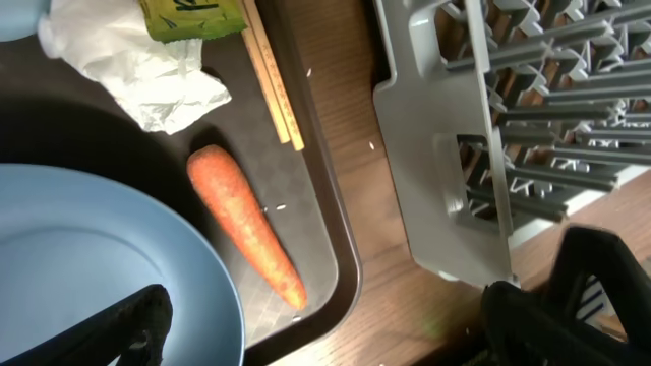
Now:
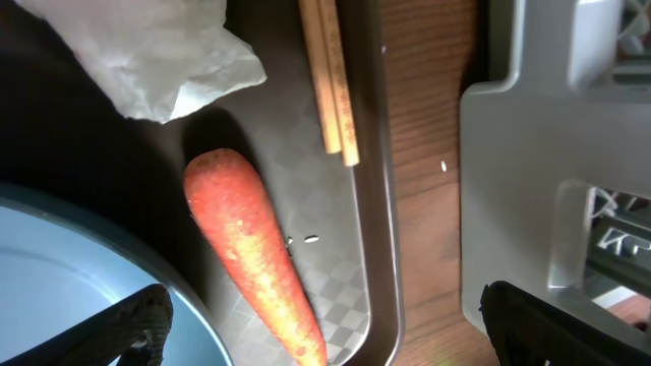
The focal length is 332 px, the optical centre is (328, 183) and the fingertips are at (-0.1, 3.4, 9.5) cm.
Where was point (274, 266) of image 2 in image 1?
[253, 219]
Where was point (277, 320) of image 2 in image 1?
[261, 261]
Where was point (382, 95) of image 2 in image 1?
[310, 99]
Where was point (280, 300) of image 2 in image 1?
[260, 245]
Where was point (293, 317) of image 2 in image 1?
[272, 259]
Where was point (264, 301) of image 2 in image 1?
[250, 246]
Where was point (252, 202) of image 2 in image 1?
[232, 175]
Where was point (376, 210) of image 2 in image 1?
[323, 180]
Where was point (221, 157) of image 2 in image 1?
[208, 149]
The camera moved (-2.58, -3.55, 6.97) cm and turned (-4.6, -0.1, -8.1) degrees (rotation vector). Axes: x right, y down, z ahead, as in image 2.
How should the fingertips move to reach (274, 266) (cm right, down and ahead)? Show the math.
Match in image 1: (253, 219)
Lens distortion: small
Corrected for the turn = (253, 219) rotated by (4.6, 0.1, 8.1) degrees = (251, 181)
Disparity in y = 181 - 266 = -85 px
Pixels from centre = 181 - 183 = -2 px
Depth = (focal length × move down - pixels from centre × move ahead) / disparity = (332 × (-3.55) - (-2) × 6.97) / (-85) = (-1178.6 - (-13.94)) / (-85) = -1164.66 / (-85) = 13.7 cm
Right of the camera = (x - centre x) × depth / focal length = (274 - 328) × 13.7 / 332 = -2.2 cm
Down from the camera = (y - centre y) × depth / focal length = (266 - 183) × 13.7 / 332 = 3.4 cm
From the fingertips = (right, down, depth) - fingertips = (-2.2, 3.4, 13.7) - (-0.1, 3.4, 9.5) = (-2.1, 0.0, 4.2) cm
Between the fingers? no
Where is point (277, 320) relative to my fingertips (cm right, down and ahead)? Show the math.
Match in image 1: (261, 261)
Lens distortion: small
Corrected for the turn = (261, 261) rotated by (4.6, 0.1, 8.1) degrees = (254, 223)
Disparity in y = 223 - 320 = -97 px
Pixels from centre = 223 - 183 = 40 px
Depth = (focal length × move down - pixels from centre × move ahead) / disparity = (332 × (-3.55) - 40 × 6.97) / (-97) = (-1178.6 - 278.8) / (-97) = -1457.4 / (-97) = 15.0 cm
Right of the camera = (x - centre x) × depth / focal length = (277 - 328) × 15.0 / 332 = -2.3 cm
Down from the camera = (y - centre y) × depth / focal length = (320 - 183) × 15.0 / 332 = 6.2 cm
From the fingertips = (right, down, depth) - fingertips = (-2.3, 6.2, 15.0) - (-0.1, 3.4, 9.5) = (-2.2, 2.8, 5.5) cm
Between the fingers? no
